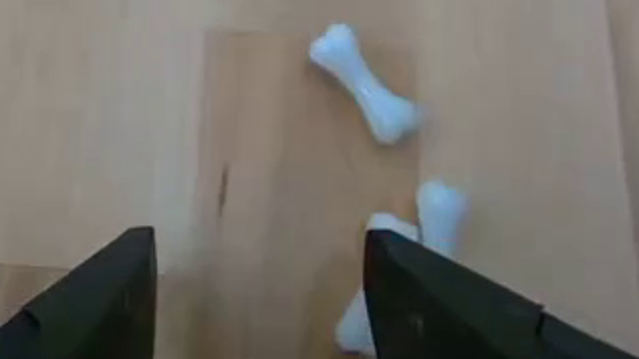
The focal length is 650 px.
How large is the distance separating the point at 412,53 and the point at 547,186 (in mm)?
37

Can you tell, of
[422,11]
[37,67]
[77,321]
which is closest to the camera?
[77,321]

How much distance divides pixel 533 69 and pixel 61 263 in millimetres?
101

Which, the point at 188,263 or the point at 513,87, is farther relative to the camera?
the point at 513,87

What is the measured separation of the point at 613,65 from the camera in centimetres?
14.8

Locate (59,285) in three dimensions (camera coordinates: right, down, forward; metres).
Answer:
(-0.033, 0.013, 0.079)

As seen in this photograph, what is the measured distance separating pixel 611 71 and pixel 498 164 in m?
0.035

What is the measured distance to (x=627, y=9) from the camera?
0.501ft

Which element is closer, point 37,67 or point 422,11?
point 37,67

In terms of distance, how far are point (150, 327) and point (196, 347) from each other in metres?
0.018

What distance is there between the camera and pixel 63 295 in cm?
7.6

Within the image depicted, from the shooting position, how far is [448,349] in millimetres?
82

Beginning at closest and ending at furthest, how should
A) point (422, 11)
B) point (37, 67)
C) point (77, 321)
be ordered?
point (77, 321) < point (37, 67) < point (422, 11)

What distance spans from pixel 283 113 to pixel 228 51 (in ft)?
0.053

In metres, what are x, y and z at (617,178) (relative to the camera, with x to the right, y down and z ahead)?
(0.058, -0.001, 0.142)

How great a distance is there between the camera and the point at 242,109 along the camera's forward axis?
0.123 m

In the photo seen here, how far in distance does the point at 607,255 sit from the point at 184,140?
0.277 feet

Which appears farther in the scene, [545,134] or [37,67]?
[545,134]

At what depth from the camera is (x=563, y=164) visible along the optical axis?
0.458ft

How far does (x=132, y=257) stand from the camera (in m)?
0.089

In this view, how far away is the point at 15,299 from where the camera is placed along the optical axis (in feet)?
0.343

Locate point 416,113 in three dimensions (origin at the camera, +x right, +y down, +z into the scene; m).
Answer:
(0.018, -0.013, 0.131)

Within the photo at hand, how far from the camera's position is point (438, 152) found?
0.435ft
